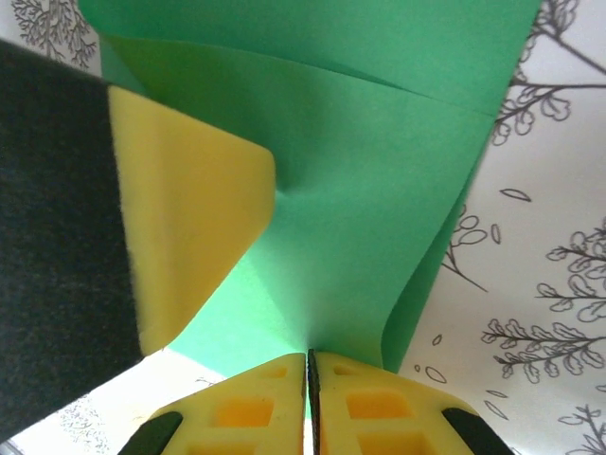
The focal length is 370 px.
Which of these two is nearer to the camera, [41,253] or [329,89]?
[41,253]

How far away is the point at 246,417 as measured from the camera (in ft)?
0.23

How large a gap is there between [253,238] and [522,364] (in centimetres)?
6.0

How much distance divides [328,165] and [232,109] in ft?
0.08

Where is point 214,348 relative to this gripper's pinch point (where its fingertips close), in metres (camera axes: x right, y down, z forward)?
(-0.029, 0.002, 0.020)

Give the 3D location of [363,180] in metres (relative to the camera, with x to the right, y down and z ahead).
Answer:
(0.011, -0.009, 0.074)

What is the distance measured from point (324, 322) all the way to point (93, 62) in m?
0.09

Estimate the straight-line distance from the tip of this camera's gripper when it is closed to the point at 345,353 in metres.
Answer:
0.01

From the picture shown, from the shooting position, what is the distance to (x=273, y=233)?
89 millimetres

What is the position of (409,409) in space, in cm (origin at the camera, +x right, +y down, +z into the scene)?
(1.8, 3.2, 6.4)

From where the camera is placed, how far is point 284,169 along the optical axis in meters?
0.08

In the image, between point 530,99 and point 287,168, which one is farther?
point 287,168

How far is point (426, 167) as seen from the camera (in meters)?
0.07

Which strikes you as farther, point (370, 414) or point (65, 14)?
point (65, 14)

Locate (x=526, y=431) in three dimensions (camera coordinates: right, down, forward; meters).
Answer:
(0.048, 0.044, 0.079)

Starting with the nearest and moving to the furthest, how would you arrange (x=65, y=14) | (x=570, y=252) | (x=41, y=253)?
(x=41, y=253)
(x=570, y=252)
(x=65, y=14)

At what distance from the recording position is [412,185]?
71 mm

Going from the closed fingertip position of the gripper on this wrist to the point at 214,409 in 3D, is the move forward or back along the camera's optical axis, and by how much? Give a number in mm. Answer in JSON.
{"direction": "back", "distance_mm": 29}

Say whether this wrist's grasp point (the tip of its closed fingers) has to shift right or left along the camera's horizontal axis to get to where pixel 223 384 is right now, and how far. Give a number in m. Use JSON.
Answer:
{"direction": "left", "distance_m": 0.017}

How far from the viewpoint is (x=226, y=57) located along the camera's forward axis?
78mm

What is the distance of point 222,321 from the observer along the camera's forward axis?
108 millimetres

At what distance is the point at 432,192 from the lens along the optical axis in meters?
0.07

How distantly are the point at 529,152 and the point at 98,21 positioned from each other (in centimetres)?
10.0

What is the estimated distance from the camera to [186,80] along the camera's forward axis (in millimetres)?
85

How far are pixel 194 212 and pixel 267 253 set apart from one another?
0.04m

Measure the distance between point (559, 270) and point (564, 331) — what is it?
13mm

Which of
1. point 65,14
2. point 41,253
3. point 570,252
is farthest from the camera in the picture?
point 65,14
